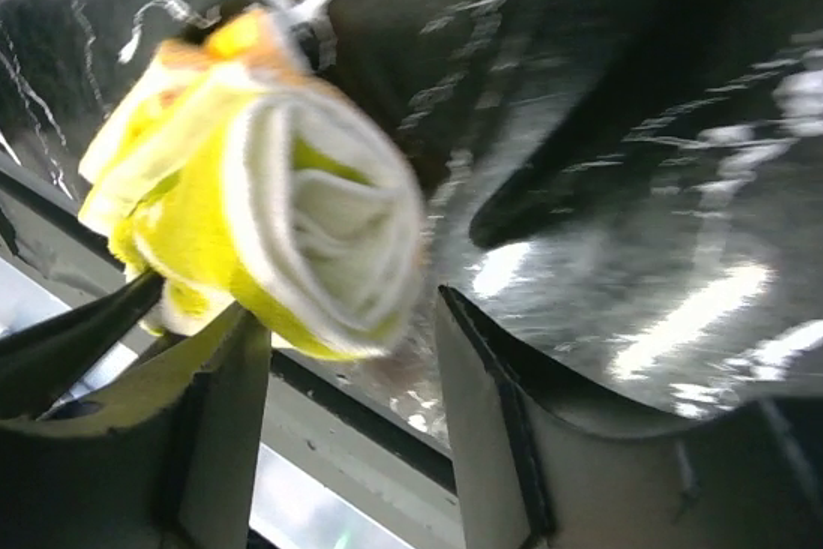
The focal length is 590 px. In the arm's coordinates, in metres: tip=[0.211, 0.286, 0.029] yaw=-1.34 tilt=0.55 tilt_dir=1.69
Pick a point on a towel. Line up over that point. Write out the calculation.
Towel: pixel (242, 177)
Where the gripper would land: (396, 239)
Error right in the picture ≈ -0.019 m
Error up in the picture ≈ 0.040 m
Picture right, in the arm's axes = (cos(yaw), sin(yaw)) = (cos(-1.34), sin(-1.34)) = (0.229, -0.973)
Picture up, in the arm's axes = (-sin(yaw), cos(yaw)) = (0.973, 0.229)
Move = error right × picture right + error up × picture up = -0.019 × (0.229, -0.973) + 0.040 × (0.973, 0.229) = (0.035, 0.028) m
Target = tip + move = (0.211, 0.286) + (0.035, 0.028) = (0.246, 0.314) m
Length of the move = √(0.035² + 0.028²) = 0.045 m
Lined up to begin with (within 0.02 m)? 0.045 ≥ 0.02, so no
